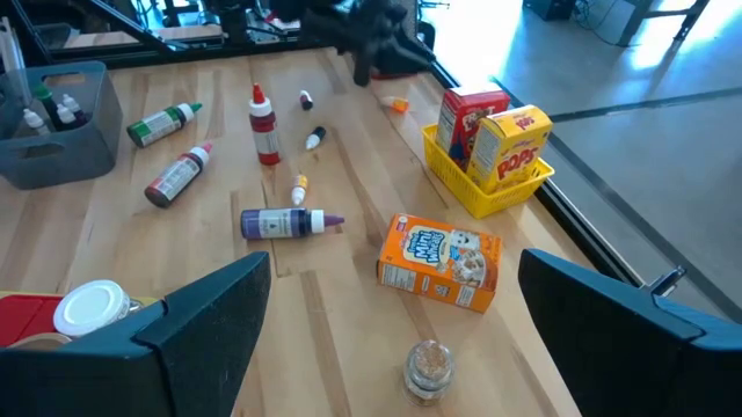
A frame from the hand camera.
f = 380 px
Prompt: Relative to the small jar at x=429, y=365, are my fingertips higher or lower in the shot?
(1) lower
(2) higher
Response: 2

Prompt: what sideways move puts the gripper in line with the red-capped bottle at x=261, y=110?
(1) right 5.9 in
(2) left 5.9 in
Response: 2

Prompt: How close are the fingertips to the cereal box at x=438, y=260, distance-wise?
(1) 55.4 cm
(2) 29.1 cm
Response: 2

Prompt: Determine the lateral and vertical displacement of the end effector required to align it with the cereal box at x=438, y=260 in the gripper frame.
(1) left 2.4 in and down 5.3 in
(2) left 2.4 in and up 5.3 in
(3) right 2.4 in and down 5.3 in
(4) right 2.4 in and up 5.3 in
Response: 3

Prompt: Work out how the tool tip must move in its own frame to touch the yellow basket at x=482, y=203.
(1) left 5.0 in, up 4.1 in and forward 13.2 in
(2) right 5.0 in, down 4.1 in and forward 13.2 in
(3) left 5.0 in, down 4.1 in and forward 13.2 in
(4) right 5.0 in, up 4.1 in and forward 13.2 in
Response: 2

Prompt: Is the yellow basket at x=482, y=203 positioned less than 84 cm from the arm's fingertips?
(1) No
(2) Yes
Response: 2

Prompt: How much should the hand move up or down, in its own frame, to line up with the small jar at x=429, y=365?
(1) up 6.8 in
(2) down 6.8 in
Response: 2

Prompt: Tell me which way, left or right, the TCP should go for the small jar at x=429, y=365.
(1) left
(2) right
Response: 2

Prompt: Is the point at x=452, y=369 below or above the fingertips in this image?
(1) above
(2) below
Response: 2

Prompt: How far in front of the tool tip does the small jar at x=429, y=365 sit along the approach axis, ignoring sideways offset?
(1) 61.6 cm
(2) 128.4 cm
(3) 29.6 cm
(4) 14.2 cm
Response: 4

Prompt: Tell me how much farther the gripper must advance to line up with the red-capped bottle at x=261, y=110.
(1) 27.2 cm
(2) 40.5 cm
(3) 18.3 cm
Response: 2

